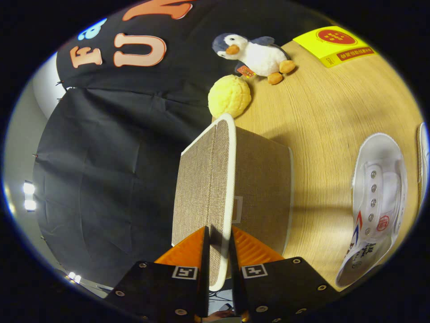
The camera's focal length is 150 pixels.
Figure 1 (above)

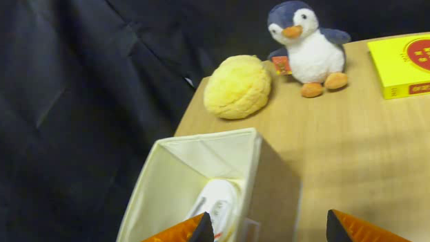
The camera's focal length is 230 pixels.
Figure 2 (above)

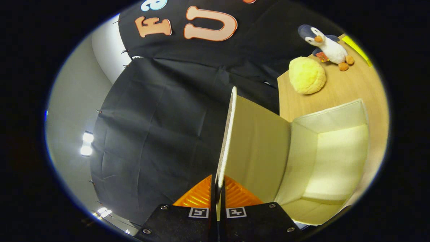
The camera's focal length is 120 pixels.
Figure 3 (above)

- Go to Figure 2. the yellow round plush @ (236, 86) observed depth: 458 millimetres
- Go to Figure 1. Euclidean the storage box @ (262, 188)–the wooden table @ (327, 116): 198 millimetres
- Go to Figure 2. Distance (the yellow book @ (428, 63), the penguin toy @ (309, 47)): 250 millimetres
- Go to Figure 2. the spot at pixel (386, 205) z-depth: 231 millimetres
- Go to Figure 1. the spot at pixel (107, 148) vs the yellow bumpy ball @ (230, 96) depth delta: 380 millimetres
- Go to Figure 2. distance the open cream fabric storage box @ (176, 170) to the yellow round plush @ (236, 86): 226 millimetres
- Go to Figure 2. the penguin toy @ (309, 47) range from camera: 390 millimetres
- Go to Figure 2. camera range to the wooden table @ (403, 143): 265 millimetres
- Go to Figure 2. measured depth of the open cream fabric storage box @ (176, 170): 361 millimetres
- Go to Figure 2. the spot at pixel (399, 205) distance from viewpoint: 217 millimetres
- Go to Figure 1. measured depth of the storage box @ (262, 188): 203 millimetres
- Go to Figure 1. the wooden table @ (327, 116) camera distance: 201 millimetres
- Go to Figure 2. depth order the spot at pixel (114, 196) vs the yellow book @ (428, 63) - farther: the spot at pixel (114, 196)
